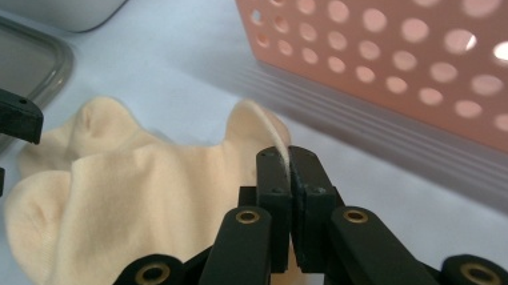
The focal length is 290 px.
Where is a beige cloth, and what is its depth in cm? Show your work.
Location: (124, 196)
Edges: (16, 256), (258, 105)
Apparent size = sqrt((258 - 16)^2 + (256 - 105)^2) = 285 px
Physical size: about 12.4 cm
Depth = focal length * physical size / apparent size = 290 * 12.4 / 285 = 12.6 cm
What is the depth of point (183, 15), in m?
0.22
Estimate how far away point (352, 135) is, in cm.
15.0
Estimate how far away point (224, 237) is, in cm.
6.2
